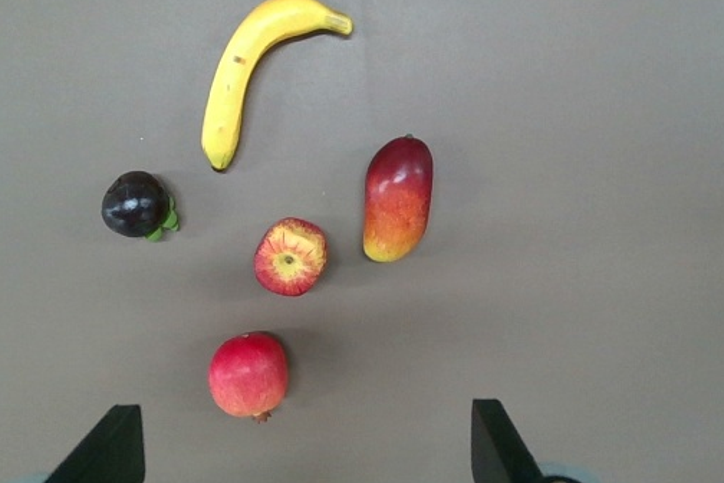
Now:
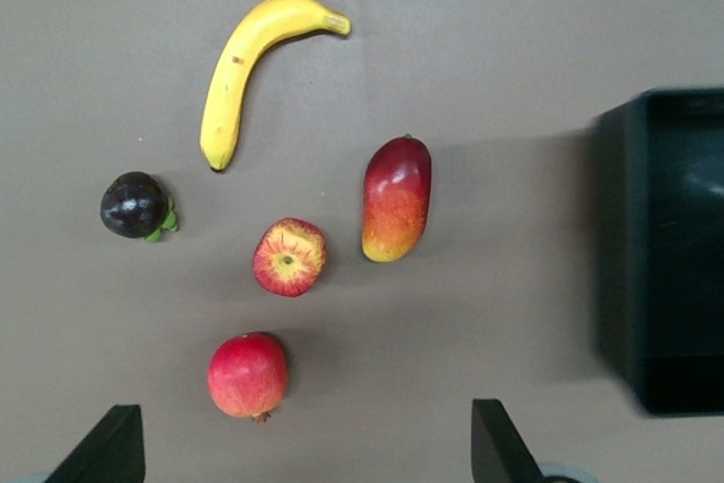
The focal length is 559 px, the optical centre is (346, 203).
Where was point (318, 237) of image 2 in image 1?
[319, 237]
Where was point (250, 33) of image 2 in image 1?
[252, 33]
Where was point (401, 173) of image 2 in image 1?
[402, 173]
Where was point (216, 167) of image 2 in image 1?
[217, 166]
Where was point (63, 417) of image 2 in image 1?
[64, 416]
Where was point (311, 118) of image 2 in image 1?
[312, 118]
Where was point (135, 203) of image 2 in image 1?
[137, 202]
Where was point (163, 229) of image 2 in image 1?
[164, 228]
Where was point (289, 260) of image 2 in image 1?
[290, 260]
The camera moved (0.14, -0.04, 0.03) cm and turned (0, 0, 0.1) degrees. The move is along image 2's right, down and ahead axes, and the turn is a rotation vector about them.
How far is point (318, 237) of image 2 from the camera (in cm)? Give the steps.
Same point in image 1: (319, 237)
Lens distortion: small
Without the rotation = (319, 237) rotated by (0, 0, -0.1) degrees = (319, 237)
Shift in x = 319 - 318 = 1 px, too small to triangulate
Depth by eye ≈ 52.4 cm
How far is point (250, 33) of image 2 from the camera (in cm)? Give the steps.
Same point in image 1: (252, 33)
Lens distortion: small
Without the rotation = (252, 33) rotated by (0, 0, -0.1) degrees = (252, 33)
Shift in x = 252 - 250 = 2 px, too small to triangulate
Depth by eye ≈ 50.3 cm
